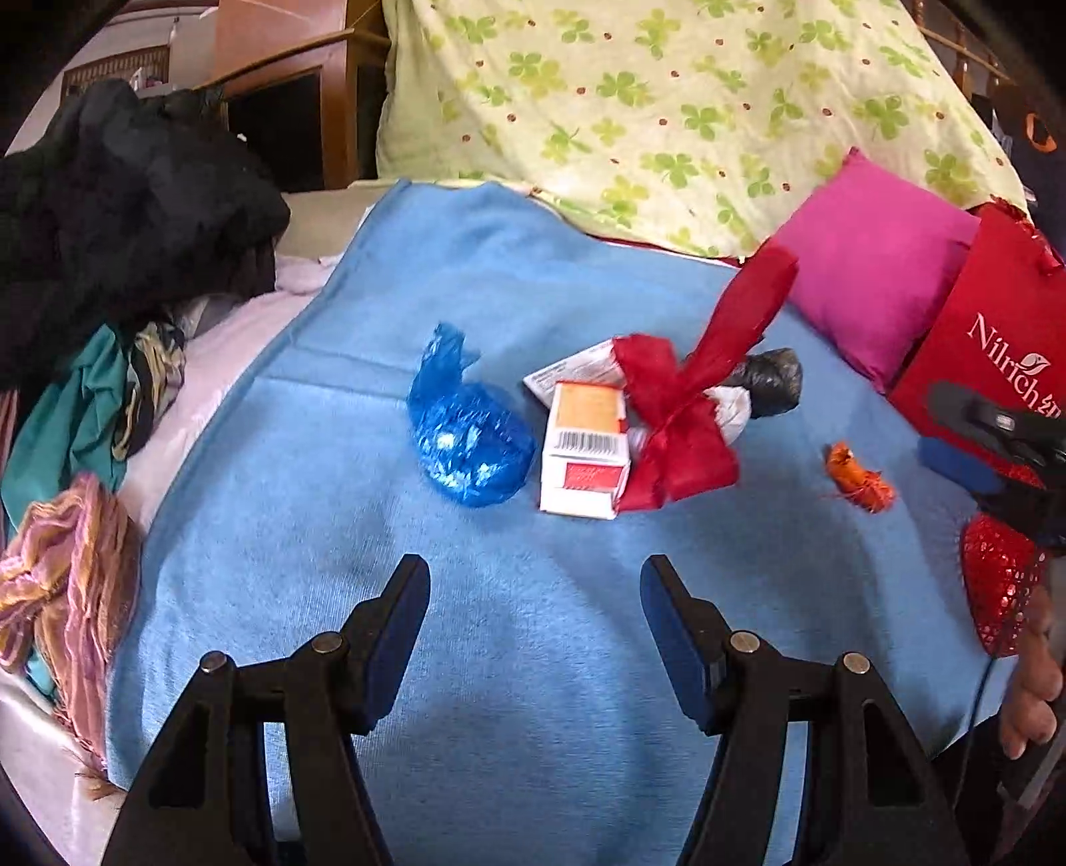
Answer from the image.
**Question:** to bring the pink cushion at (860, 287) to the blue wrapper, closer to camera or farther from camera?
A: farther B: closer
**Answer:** B: closer

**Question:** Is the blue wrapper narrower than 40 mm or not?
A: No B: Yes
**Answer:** A: No

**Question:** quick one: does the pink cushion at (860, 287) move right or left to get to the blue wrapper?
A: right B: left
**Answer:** B: left

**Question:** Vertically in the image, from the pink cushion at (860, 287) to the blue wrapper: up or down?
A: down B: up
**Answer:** A: down

